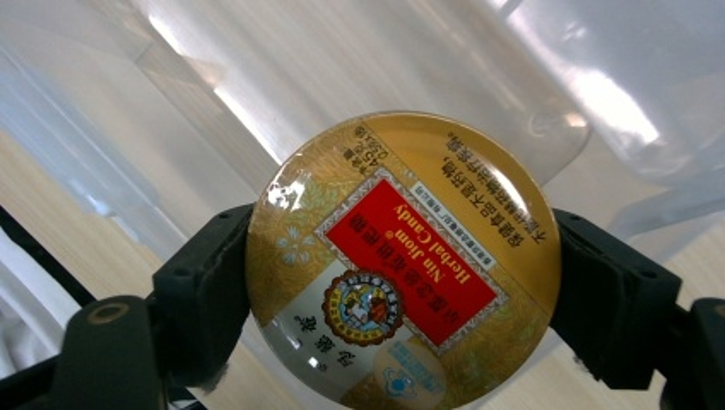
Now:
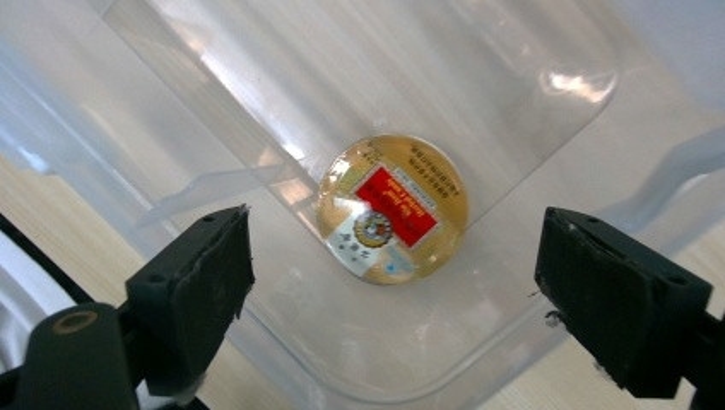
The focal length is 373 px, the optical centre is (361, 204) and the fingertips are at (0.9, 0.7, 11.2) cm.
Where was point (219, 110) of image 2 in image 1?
[234, 142]
